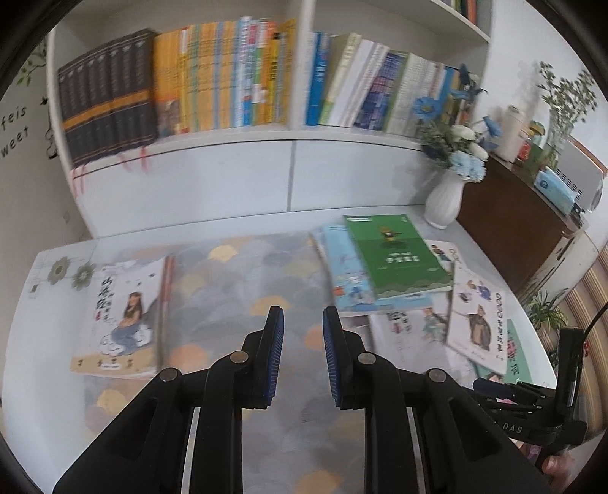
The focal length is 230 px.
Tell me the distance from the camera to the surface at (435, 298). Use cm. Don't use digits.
Thirty-five centimetres.
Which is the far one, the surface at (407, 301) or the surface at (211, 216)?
The surface at (211, 216).
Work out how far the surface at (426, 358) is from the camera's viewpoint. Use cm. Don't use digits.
Twenty-eight centimetres.
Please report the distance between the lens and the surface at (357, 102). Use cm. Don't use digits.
Forty-one centimetres.
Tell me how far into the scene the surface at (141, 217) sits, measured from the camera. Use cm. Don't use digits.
Forty-one centimetres.
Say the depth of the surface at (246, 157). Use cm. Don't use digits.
Forty centimetres.
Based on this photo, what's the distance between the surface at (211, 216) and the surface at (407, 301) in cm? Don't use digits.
Forty-one centimetres.
